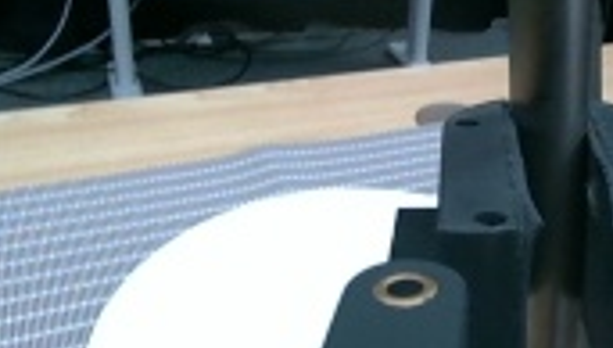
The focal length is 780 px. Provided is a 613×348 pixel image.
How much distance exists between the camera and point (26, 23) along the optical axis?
2025 millimetres

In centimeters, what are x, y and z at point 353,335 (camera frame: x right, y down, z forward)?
(0.4, 1.3, 6.6)

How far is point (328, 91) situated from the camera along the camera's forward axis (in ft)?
1.75

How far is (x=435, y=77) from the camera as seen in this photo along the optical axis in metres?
0.56

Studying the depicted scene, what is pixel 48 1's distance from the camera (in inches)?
78.96

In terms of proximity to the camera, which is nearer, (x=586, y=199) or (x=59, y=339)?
(x=586, y=199)

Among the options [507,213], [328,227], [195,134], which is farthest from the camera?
[195,134]

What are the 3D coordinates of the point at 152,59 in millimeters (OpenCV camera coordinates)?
(-379, -295, 2078)

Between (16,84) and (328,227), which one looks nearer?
(328,227)

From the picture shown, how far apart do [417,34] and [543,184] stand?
1939 millimetres

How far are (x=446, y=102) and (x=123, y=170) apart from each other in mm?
212

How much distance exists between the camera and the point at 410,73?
56.0 centimetres

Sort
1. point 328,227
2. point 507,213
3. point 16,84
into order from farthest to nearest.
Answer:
point 16,84, point 328,227, point 507,213

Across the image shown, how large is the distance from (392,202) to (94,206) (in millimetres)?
148

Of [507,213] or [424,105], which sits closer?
[507,213]

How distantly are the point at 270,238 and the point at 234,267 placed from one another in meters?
0.02

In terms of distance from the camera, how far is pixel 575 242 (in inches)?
3.65

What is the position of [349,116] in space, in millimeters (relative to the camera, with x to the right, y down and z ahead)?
(29, -37, 504)

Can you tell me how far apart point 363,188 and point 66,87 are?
1.65 m

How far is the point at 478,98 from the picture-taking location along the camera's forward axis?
529mm

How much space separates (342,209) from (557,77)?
29.8 cm

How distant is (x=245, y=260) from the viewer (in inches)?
14.21

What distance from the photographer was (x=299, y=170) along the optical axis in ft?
1.46
